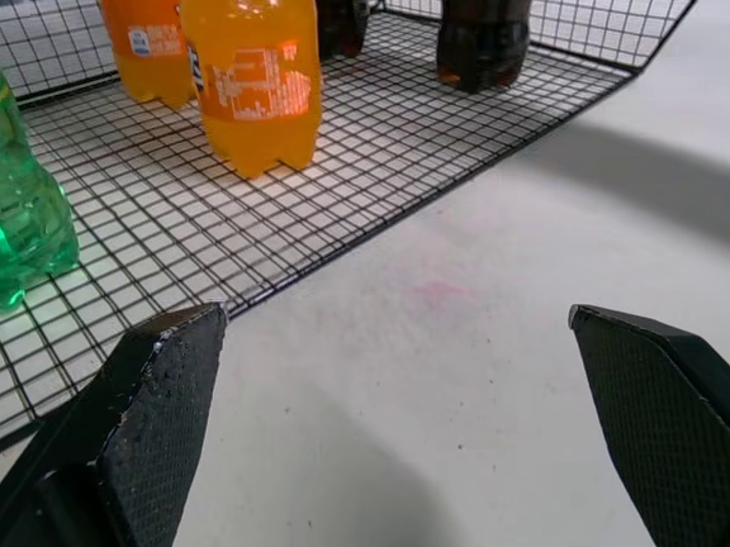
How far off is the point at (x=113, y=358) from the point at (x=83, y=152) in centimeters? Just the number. 26.2
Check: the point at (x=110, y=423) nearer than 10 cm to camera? Yes.
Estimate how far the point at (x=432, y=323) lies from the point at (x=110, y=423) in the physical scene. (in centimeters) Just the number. 13.5
